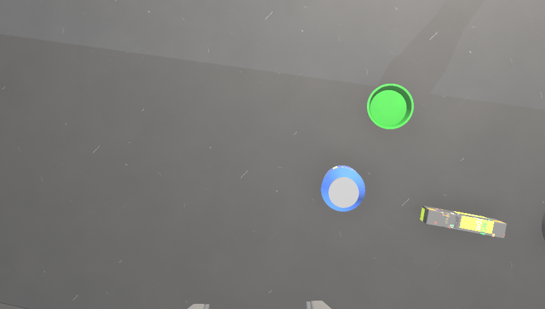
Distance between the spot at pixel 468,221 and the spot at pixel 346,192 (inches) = 6.4
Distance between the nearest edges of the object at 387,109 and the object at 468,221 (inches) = 3.9
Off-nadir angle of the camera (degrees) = 8
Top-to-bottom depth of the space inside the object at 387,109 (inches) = 0.8
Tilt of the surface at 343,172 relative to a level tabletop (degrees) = 65
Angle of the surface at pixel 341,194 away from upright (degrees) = 90
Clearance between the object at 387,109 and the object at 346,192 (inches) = 2.3
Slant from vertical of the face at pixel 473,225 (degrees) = 90
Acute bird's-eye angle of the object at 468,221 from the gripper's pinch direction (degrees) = 12
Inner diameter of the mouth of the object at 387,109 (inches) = 1.9
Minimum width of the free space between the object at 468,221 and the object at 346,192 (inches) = 3.0
